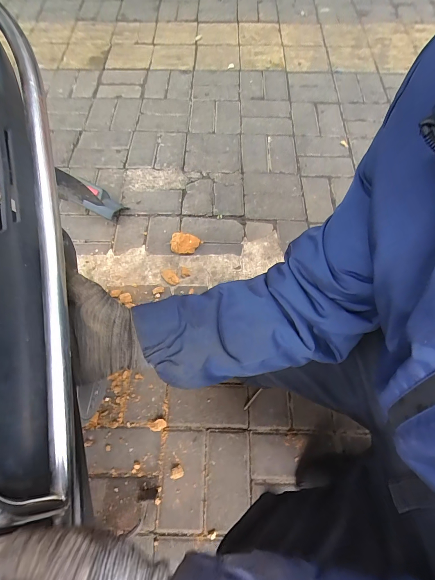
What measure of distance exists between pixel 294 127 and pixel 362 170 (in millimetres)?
1045

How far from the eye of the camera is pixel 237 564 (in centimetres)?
18.5

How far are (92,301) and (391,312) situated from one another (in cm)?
27.4

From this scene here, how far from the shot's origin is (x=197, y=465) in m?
0.632

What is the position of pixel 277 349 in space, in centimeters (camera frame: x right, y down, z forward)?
(6.4, 6.3, 29.8)

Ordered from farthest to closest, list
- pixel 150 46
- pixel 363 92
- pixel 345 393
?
1. pixel 150 46
2. pixel 363 92
3. pixel 345 393

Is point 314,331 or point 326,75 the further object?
point 326,75

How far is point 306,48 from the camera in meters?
1.436

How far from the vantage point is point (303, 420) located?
67.1cm

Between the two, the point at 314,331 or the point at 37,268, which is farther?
the point at 314,331

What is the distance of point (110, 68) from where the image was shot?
4.359 ft

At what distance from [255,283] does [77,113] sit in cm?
124.9

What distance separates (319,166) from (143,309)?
3.256 ft

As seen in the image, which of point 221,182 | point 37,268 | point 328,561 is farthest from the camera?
point 221,182

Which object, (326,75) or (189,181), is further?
(326,75)

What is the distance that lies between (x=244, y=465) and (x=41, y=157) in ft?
2.224

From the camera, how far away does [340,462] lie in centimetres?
60.4

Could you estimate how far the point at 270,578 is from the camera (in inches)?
6.90

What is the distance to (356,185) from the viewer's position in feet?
0.850

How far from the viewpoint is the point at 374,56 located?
138.2 cm

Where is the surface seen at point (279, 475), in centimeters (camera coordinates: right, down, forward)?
(13.9, 41.6, 62.7)

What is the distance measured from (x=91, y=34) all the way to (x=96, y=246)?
133.8cm

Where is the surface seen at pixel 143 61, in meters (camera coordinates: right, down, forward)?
(-0.365, -1.127, 1.379)
